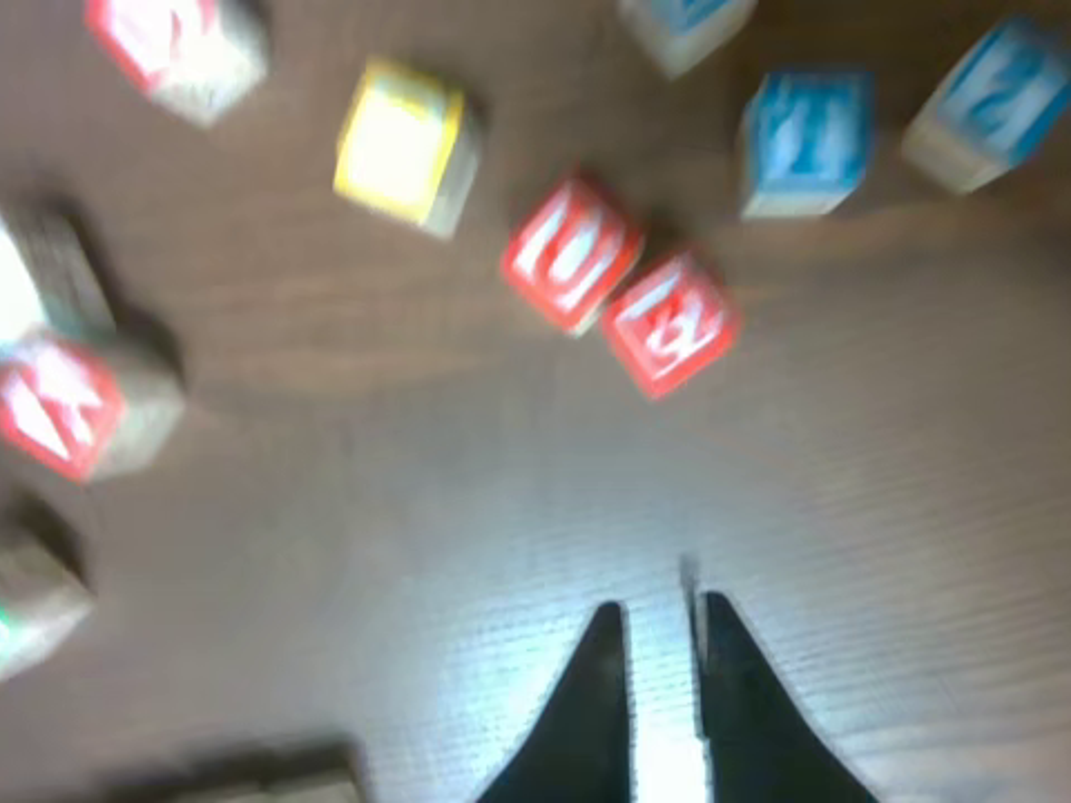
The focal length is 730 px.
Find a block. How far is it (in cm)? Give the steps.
Position in the image: (980, 126)
Edge pixels: (949, 77), (1039, 146)
Size in the image = sqrt((1039 - 949)^2 + (146 - 77)^2) = 113 px
Actual size ≈ 3.3 cm
Distance = focal length * actual size / size in the image = 730 * 3.3 / 113 = 21.3 cm
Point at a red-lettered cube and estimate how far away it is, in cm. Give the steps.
Position in the image: (668, 324)
Edge pixels: (624, 360), (718, 290)
Size in the image = sqrt((718 - 624)^2 + (360 - 290)^2) = 117 px
Actual size ≈ 3.5 cm
Distance = focal length * actual size / size in the image = 730 * 3.5 / 117 = 21.8 cm
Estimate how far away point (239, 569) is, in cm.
24.5
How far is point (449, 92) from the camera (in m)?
0.240
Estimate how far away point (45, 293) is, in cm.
21.5
